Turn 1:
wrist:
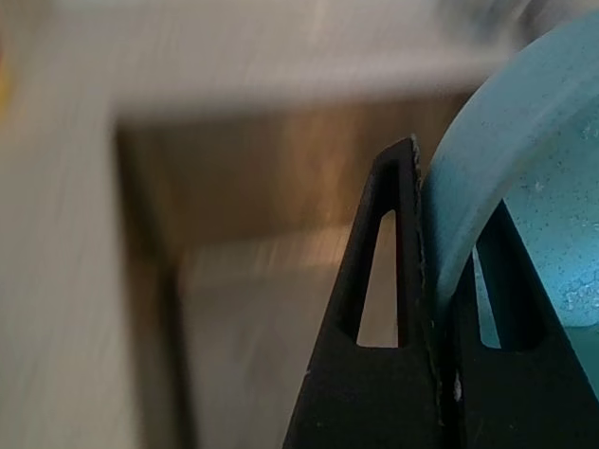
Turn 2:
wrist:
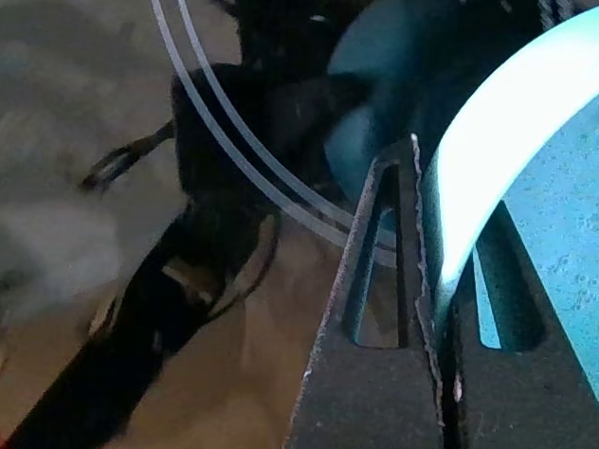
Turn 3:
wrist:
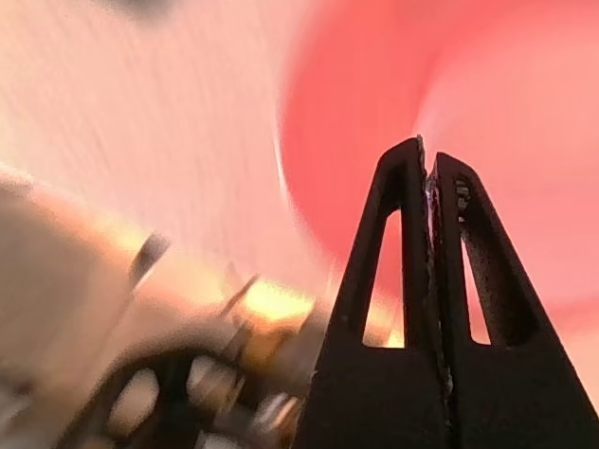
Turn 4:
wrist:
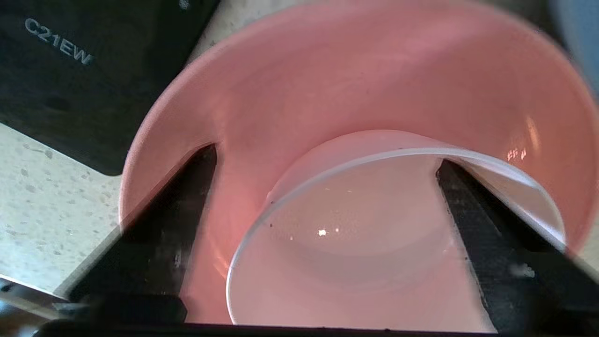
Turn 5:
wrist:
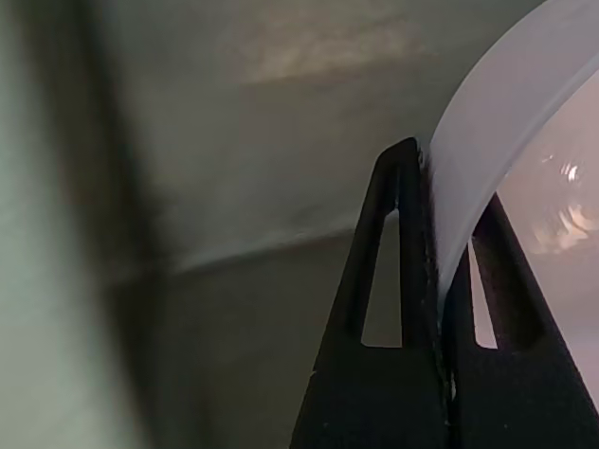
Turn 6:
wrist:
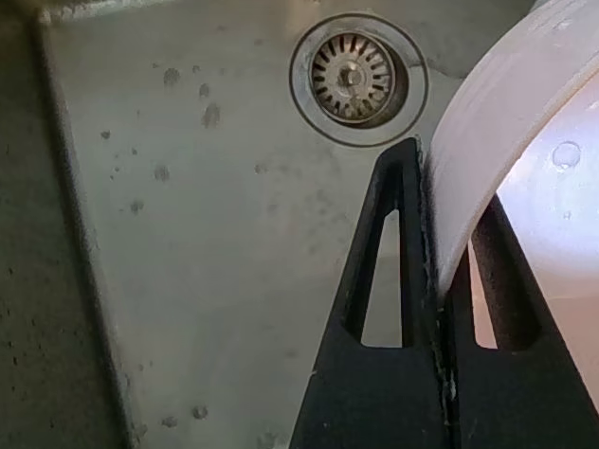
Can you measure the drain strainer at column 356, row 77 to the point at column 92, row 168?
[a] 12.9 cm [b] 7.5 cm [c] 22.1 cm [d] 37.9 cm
[c]
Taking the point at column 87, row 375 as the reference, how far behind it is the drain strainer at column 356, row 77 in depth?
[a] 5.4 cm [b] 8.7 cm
[b]
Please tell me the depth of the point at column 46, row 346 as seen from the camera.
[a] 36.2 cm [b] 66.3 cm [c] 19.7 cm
[a]
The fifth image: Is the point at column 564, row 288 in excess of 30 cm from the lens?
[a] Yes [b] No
[b]
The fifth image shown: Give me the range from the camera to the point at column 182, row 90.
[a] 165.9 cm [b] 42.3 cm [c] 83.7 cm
[b]
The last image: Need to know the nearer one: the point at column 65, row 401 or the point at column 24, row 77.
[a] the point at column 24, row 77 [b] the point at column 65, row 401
[b]
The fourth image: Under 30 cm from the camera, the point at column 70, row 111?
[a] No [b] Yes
[b]
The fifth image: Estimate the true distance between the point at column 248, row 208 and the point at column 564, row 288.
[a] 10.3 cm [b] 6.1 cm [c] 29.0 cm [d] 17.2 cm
[c]
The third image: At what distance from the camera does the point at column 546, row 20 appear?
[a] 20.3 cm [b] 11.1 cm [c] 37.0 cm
[a]
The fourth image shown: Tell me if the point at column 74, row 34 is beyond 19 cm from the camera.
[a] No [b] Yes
[a]
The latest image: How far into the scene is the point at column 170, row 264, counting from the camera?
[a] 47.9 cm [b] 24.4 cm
[a]
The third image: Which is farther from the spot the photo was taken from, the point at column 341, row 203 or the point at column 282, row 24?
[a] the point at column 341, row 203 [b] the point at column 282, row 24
[a]
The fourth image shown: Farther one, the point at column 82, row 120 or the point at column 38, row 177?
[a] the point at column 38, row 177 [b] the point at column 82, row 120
[a]
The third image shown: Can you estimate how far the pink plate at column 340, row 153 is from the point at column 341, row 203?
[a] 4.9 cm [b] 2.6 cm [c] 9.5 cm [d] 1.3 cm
[b]
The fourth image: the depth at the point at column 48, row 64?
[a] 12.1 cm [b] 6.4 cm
[a]
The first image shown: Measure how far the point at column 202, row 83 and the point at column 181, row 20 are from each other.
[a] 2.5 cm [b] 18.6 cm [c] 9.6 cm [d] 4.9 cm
[d]
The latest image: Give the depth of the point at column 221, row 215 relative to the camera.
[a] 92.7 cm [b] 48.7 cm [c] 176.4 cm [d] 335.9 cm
[b]
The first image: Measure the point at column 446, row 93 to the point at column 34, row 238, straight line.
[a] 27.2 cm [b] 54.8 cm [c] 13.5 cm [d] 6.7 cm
[a]
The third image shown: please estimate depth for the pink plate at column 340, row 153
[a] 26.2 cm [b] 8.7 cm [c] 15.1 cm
[a]
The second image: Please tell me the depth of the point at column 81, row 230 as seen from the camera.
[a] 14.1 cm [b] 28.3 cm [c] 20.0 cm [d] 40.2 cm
[c]
